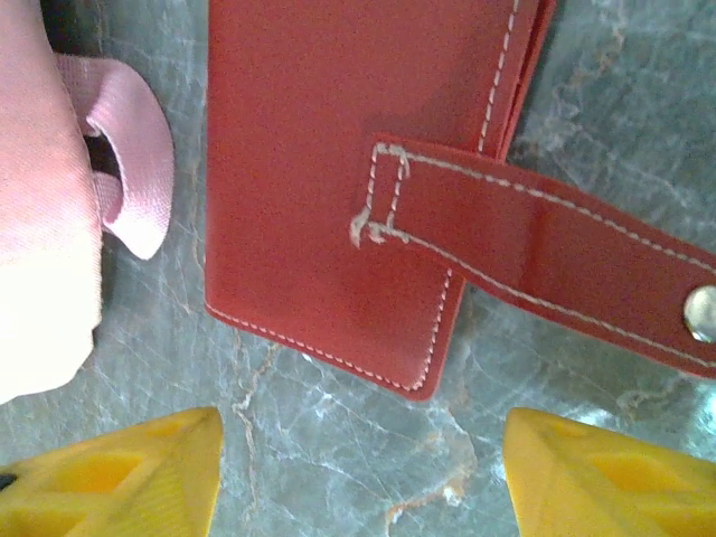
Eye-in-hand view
Which side of the image would the snap strap seen at [559, 280] move toward on its way to the red wallet seen at [324, 168], the left or the right? Return JSON.
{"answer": "left"}
which way vertically in the image should the gripper go to move toward the red wallet seen at [324, 168], down or up? Return JSON.
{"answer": "up"}
In image coordinates, must the red wallet seen at [324, 168] move up or down to reach the snap strap seen at [559, 280]? Return JSON.
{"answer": "down"}
